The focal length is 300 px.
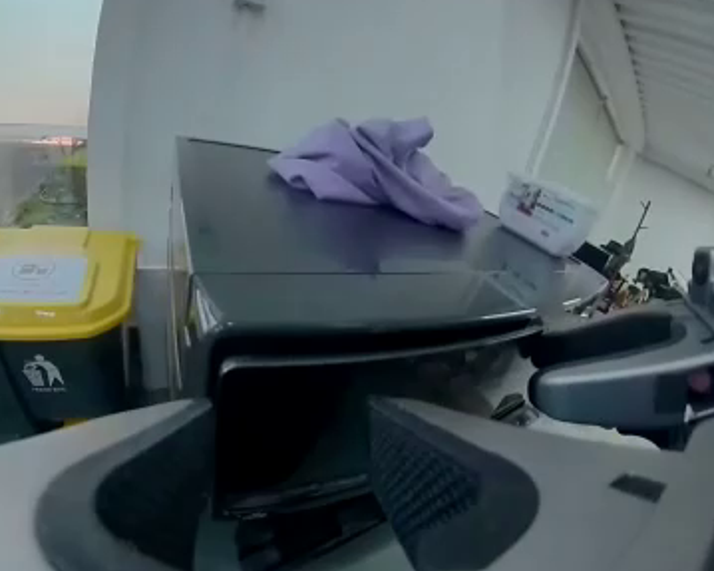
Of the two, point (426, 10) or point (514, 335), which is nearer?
point (514, 335)

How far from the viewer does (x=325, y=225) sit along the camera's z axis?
6.64 inches

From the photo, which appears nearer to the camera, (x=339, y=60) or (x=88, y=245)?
(x=88, y=245)

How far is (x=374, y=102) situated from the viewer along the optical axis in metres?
0.945

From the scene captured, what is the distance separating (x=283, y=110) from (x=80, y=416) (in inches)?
39.33

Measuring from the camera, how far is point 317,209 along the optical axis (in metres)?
0.246

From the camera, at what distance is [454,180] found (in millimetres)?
1442

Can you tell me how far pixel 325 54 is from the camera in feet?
2.468

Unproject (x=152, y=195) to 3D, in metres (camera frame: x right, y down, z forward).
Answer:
(-0.542, -0.238, 0.654)

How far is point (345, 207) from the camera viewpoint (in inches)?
10.85

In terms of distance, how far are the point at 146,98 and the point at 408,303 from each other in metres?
0.801

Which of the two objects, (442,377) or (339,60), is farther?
(339,60)

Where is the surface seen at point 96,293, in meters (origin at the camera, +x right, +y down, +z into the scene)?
(-0.458, 0.025, 0.407)

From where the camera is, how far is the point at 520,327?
0.162 metres

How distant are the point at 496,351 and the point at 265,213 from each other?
14.0 cm

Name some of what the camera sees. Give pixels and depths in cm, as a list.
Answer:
- detergent drawer [289,424]: 10.5 cm

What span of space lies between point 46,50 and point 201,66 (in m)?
0.528

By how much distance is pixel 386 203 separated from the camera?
31.9 centimetres
